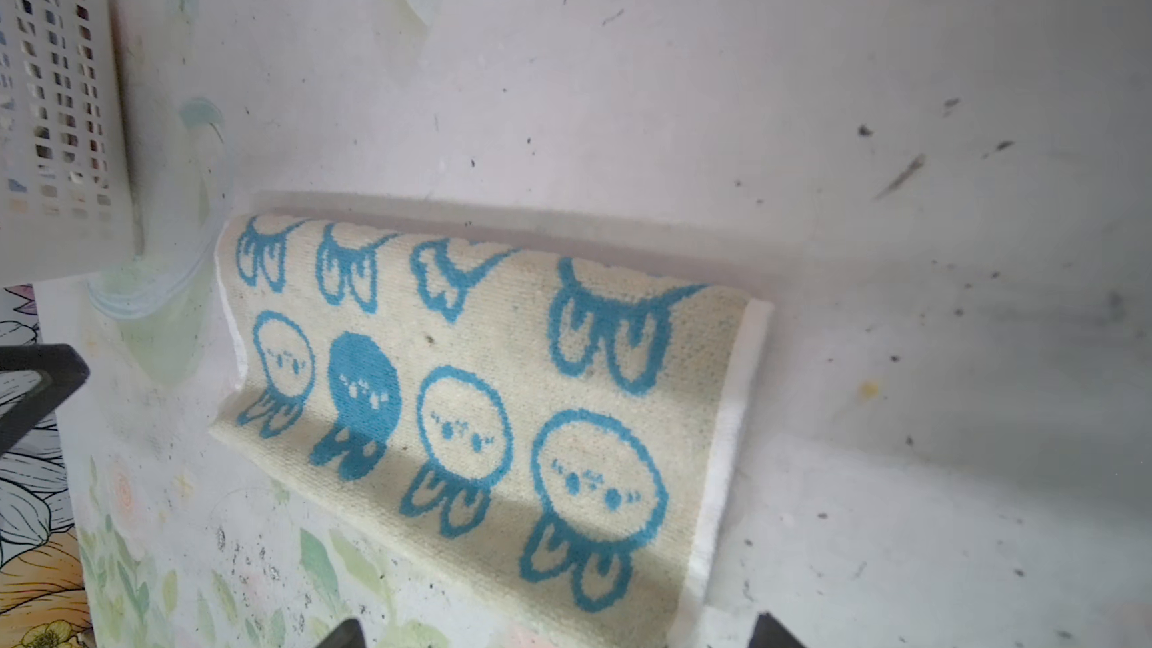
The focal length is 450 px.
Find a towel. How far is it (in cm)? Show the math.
Position in the image: (495, 398)
Edge pixels: (426, 568), (502, 244)
Span in the image = √((502 − 426)² + (568 − 244)²) = 333 px
True span ≈ 11.6 cm
Distance from the camera = focal length × true span / span in the image = 450 × 11.6 / 333 = 15.7 cm
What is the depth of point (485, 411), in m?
0.169
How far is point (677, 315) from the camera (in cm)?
12.5
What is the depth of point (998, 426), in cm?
10.8
